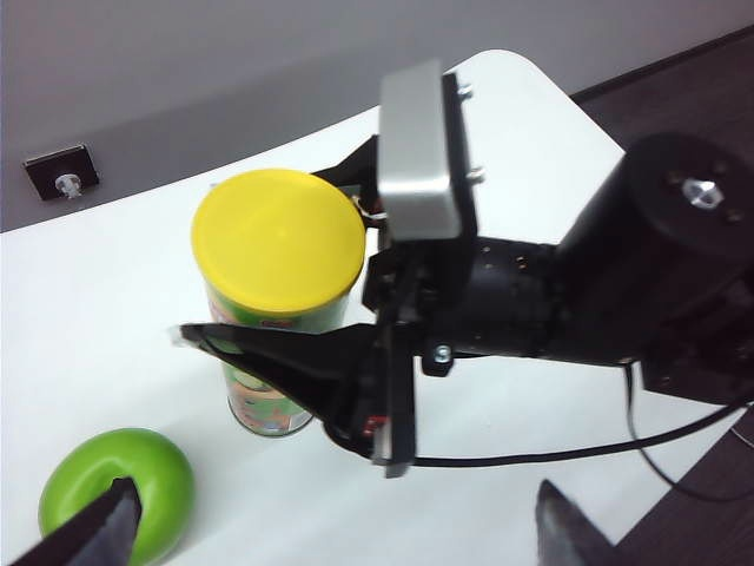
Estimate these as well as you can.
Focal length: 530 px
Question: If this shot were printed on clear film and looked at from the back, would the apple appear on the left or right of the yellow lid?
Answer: right

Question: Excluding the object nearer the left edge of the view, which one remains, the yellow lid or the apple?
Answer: the yellow lid

